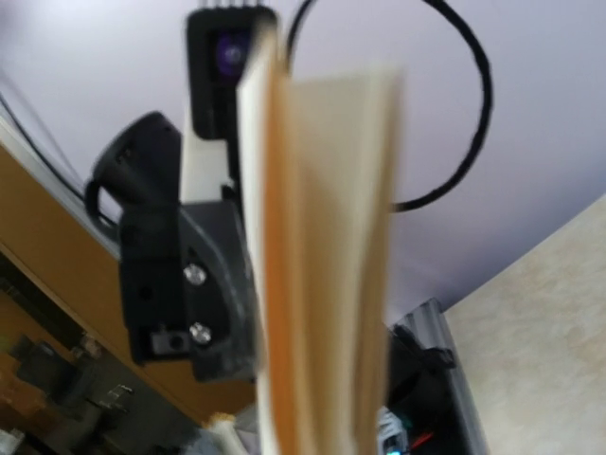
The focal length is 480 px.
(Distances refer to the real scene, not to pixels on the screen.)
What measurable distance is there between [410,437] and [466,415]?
71 mm

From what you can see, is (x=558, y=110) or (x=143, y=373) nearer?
(x=558, y=110)

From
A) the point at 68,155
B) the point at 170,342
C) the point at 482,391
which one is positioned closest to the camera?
the point at 170,342

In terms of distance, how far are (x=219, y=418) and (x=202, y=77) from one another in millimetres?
767

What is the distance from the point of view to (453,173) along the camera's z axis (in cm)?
63.9

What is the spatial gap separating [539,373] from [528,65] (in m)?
0.38

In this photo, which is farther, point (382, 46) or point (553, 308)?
point (382, 46)

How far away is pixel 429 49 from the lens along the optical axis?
580mm

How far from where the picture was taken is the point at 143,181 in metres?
0.25

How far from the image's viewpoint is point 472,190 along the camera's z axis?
0.64 meters

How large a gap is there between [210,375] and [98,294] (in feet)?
4.59

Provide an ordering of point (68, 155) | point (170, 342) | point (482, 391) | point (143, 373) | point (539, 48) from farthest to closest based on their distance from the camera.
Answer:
point (143, 373)
point (68, 155)
point (539, 48)
point (482, 391)
point (170, 342)

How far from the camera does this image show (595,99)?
0.58 m

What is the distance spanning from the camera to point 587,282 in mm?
504

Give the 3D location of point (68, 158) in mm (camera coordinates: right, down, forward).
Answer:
(-340, -102, 671)

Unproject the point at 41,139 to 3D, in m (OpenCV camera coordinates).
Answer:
(-0.383, -0.131, 0.662)

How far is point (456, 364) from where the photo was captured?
568mm

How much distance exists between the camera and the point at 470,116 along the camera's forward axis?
0.61 metres

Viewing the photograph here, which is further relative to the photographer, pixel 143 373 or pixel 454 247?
pixel 143 373

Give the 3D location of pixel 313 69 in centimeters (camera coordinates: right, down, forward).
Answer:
(2.0, -20.3, 60.3)

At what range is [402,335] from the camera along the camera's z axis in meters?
0.49

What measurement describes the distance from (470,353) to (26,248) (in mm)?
1314

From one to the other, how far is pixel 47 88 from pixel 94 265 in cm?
85.4
